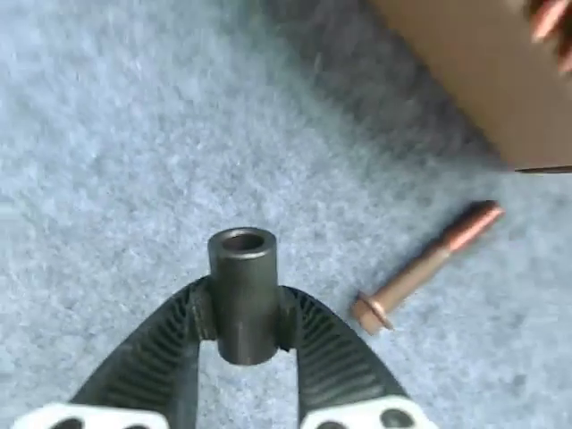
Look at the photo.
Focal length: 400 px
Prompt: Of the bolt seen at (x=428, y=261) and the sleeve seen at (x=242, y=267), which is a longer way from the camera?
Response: bolt

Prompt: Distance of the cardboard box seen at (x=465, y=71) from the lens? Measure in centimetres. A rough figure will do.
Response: 15

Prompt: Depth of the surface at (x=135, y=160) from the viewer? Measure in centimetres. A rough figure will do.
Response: 17

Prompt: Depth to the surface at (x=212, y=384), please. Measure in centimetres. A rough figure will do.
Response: 18

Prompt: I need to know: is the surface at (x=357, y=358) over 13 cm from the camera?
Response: no

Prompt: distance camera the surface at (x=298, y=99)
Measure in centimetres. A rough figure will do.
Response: 17

